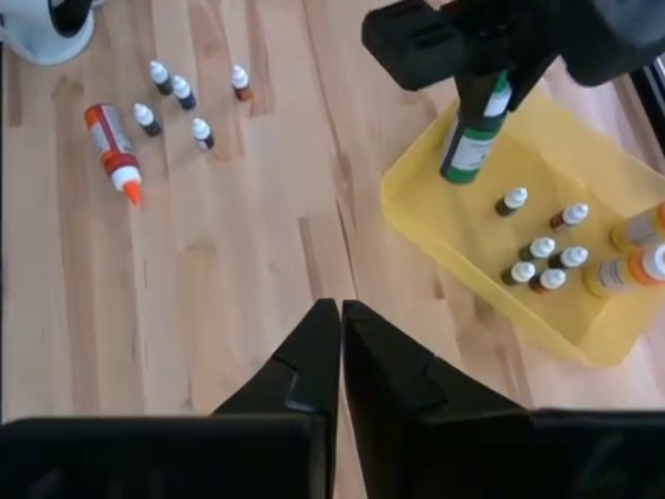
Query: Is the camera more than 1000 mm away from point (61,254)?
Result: No
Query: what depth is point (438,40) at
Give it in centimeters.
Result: 23.5
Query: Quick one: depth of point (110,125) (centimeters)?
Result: 46.3
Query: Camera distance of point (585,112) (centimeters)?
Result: 52.1
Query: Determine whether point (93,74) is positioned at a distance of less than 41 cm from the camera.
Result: No
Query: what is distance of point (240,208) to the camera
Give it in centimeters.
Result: 47.9
